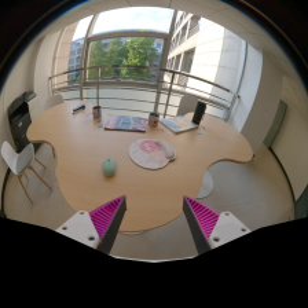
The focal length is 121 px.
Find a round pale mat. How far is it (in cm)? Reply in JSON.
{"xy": [147, 153], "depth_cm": 61.6}
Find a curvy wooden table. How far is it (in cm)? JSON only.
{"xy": [83, 186], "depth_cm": 41.2}
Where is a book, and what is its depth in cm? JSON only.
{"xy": [182, 121], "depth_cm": 96.3}
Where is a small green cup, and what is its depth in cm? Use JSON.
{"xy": [110, 168], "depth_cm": 46.8}
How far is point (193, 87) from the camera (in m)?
1.857
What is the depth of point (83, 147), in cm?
57.2
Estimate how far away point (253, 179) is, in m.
1.669
